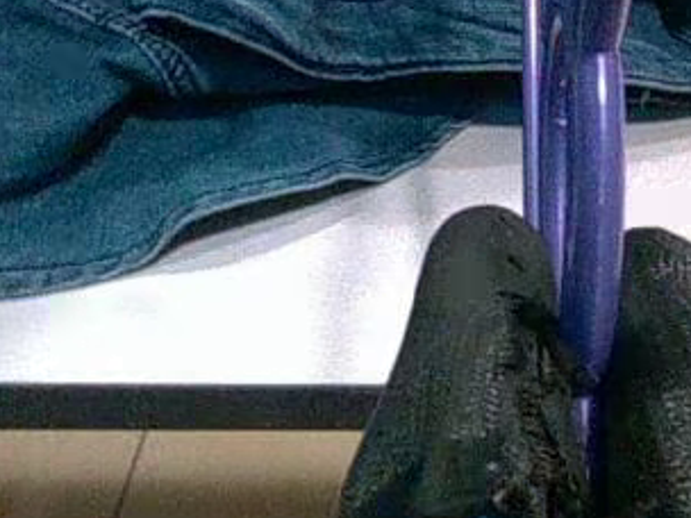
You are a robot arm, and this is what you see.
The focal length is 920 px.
Taking depth into account, the spot at pixel column 610, row 189 and the spot at pixel column 501, row 369 are 18 mm apart.
From where the picture was taken, the spot at pixel column 242, row 3 is about 290 mm away.
Measured from the camera, the spot at pixel column 610, row 189 is 72 mm away.
